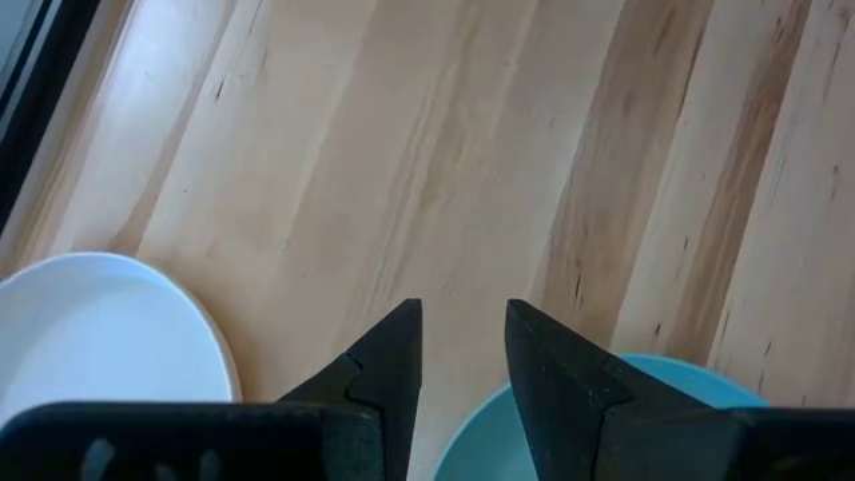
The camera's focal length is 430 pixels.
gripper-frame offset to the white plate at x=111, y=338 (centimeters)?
Left 19.5cm; down 8.1cm; forward 11.7cm.
